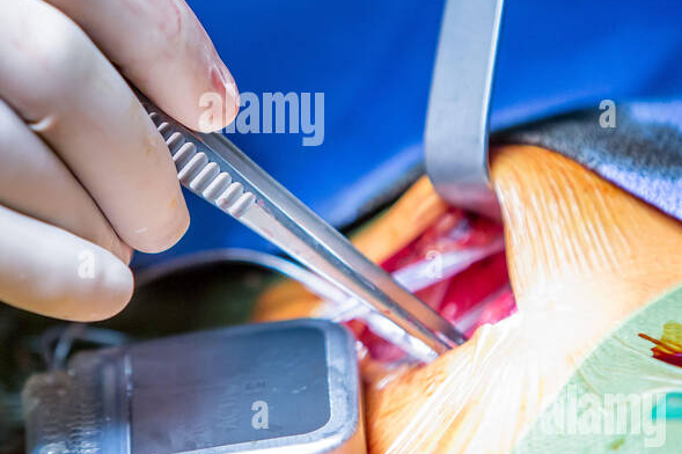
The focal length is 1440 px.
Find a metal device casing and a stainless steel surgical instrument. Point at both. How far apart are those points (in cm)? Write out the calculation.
Metal device casing: at (199, 427), depth ≈ 23.6 cm
Stainless steel surgical instrument: at (184, 145), depth ≈ 24.7 cm
Difference in the image plane ≈ 4.7 cm
Depth difference = 24.7 - 23.6 = 1.1 cm
Total distance = √(difference in the image plane² + depth difference²) = √(4.7² + 1.1²) = 4.8 cm
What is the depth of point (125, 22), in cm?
24.0
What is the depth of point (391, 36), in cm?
32.3
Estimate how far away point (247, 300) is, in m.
0.310
